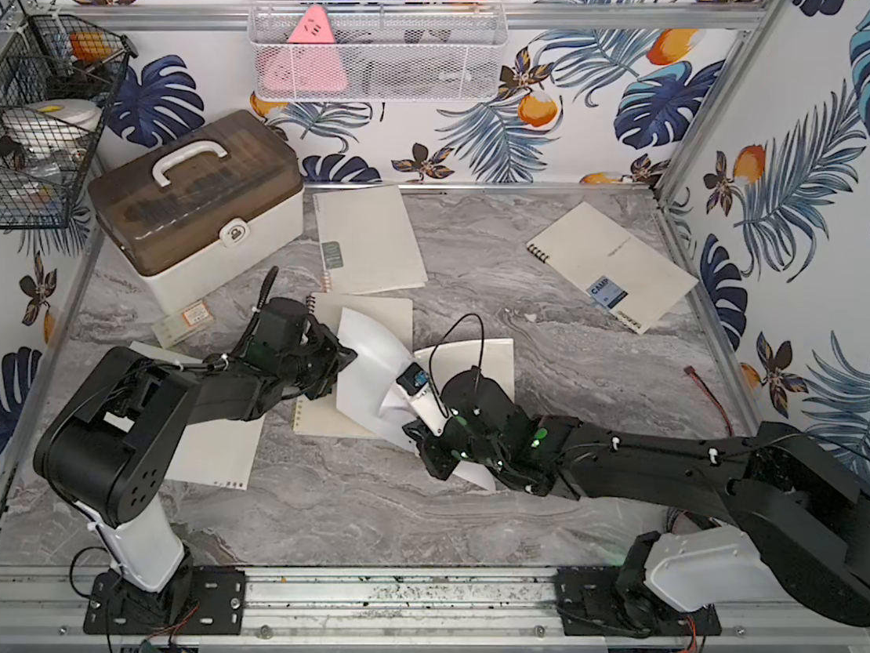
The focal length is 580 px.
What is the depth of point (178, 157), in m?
0.989
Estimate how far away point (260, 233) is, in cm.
101.2
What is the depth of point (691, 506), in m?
0.512
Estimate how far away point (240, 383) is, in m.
0.660
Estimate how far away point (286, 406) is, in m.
0.935
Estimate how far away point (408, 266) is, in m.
1.110
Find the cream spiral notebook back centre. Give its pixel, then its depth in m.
(366, 243), 1.141 m
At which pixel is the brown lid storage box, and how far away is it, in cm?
(192, 210), 91.9 cm
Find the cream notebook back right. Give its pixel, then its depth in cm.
(621, 273), 110.5 cm
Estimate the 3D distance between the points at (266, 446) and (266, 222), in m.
0.370
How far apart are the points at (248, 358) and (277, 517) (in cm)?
24.6
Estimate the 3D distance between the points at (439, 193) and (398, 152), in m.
0.125
